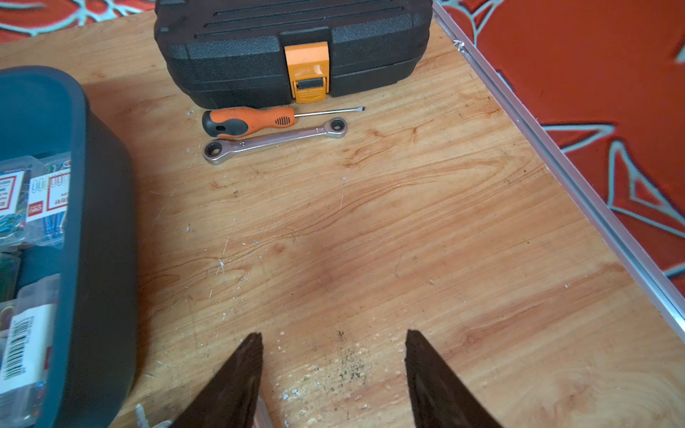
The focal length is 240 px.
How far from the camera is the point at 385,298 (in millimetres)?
188

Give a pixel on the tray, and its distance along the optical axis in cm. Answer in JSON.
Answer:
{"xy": [103, 222], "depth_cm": 15.0}

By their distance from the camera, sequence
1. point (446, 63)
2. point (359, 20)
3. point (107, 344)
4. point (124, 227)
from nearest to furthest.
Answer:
point (107, 344), point (124, 227), point (359, 20), point (446, 63)

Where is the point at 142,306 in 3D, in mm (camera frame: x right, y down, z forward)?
(-148, 70, 184)

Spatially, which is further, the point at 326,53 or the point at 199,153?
the point at 199,153

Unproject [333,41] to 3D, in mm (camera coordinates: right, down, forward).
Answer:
(-2, -131, 201)

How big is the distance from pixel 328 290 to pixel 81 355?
0.139 metres

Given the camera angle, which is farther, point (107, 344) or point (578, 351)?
point (578, 351)

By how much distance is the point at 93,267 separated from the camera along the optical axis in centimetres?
13.4

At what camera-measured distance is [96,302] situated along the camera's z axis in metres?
0.132

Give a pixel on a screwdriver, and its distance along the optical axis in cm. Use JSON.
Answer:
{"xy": [249, 121], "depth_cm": 22.3}

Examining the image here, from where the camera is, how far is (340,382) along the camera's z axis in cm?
16.8

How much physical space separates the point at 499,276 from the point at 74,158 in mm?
305

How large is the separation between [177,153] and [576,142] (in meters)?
0.443

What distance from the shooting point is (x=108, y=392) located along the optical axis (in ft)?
0.446

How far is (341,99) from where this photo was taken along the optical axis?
0.256 meters

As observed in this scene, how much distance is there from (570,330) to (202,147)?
0.344 m

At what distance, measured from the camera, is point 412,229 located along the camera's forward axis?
20.8 cm

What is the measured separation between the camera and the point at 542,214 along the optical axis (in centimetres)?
21.5

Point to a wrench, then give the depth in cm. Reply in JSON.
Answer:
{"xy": [274, 141], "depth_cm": 23.3}
